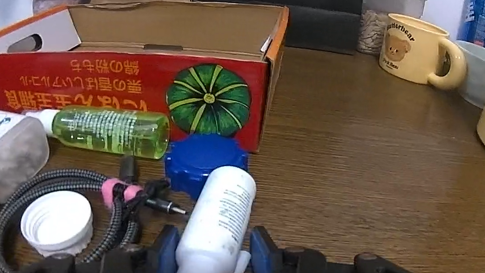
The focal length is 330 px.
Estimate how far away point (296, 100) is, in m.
0.32
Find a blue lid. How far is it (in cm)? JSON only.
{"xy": [190, 161], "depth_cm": 20.5}
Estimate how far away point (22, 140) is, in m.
0.20
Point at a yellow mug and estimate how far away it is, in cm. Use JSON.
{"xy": [415, 46], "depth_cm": 35.9}
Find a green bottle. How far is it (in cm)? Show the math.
Position in the image: (113, 130)
Endpoints: (95, 150), (100, 107)
Apparent size = √((100 − 95)² + (150 − 107)²) = 43 px
True size ≈ 3.1 cm
Distance = focal length × true size / apparent size = 330 × 3.1 / 43 = 23.8 cm
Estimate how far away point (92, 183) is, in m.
0.18
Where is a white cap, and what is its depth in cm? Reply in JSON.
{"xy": [56, 223], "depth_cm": 16.0}
